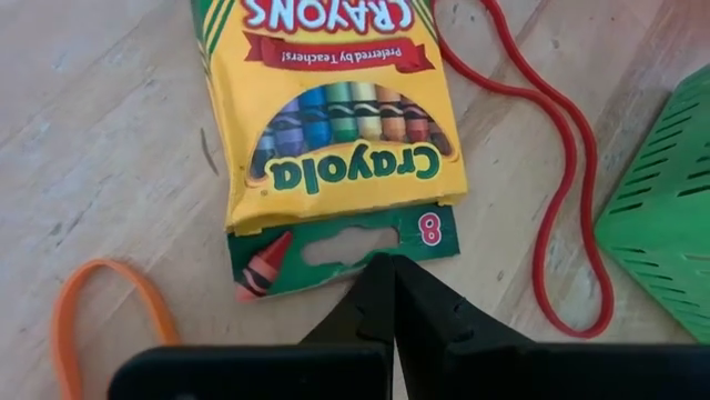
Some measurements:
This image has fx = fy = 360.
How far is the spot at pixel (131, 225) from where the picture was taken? about 9.1 cm
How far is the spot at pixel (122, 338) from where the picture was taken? about 8.7 cm
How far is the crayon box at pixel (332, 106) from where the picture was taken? about 9.6 cm
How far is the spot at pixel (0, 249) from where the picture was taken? about 8.3 cm
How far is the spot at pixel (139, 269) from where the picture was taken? about 9.0 cm
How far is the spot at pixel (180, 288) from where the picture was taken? about 9.2 cm
